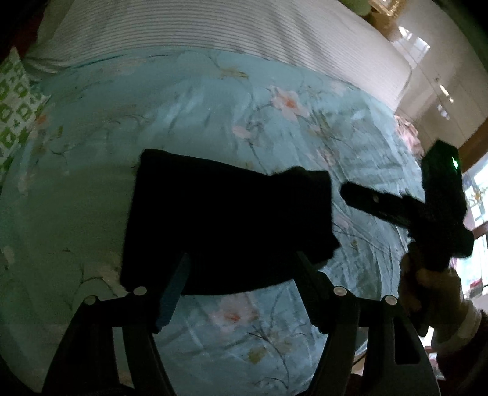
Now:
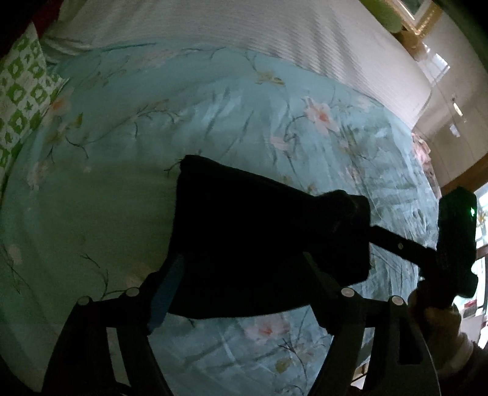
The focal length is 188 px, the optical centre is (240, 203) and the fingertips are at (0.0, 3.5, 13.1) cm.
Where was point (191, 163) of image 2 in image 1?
[149, 156]
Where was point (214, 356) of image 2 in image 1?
[181, 342]
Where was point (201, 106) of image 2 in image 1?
[164, 107]
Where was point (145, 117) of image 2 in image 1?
[115, 122]
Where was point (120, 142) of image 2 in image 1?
[94, 147]
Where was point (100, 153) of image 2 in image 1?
[77, 158]
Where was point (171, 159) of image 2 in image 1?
[136, 157]
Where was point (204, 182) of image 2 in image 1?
[159, 172]
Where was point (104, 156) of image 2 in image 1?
[80, 160]
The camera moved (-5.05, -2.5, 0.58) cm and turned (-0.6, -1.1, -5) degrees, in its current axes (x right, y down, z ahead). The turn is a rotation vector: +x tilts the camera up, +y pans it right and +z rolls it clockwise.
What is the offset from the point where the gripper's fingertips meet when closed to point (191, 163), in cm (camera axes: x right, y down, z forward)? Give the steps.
In image 1: (149, 156)
Lens distortion: too large to triangulate
Estimated depth ~ 21.3 cm
Right of the camera ~ -5.7 cm
Down from the camera ~ -4.7 cm
From the fingertips = (right, down, depth) - fingertips = (-5.7, -4.7, 21.3) - (0.0, 3.5, 13.1) = (-5.7, -8.2, 8.2) cm
Between the fingers? no
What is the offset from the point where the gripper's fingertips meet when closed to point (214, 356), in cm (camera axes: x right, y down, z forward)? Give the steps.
In image 1: (181, 342)
Lens distortion: too large to triangulate
Estimated depth ~ 16.8 cm
Right of the camera ~ -3.1 cm
Down from the camera ~ 18.3 cm
From the fingertips = (right, down, depth) - fingertips = (-3.1, 18.3, 16.8) - (0.0, 3.5, 13.1) = (-3.1, 14.8, 3.7) cm
Between the fingers? no
